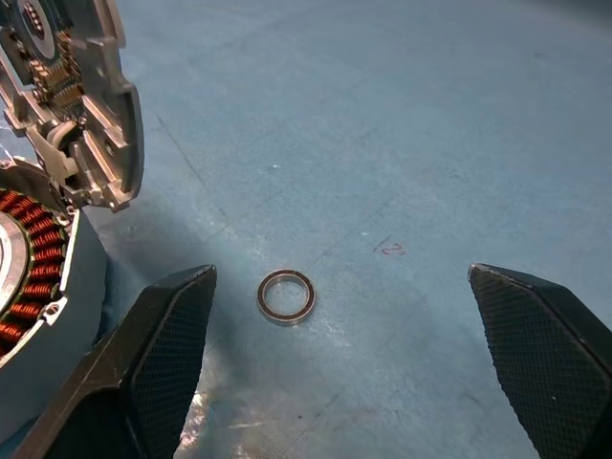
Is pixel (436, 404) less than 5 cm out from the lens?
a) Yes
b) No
b

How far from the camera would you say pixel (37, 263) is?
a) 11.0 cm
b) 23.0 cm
a

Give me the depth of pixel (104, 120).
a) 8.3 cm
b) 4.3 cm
a

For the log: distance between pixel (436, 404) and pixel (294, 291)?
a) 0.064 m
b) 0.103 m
a

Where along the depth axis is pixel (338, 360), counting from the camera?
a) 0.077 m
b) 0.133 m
b

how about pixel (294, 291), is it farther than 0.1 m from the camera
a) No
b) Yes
b

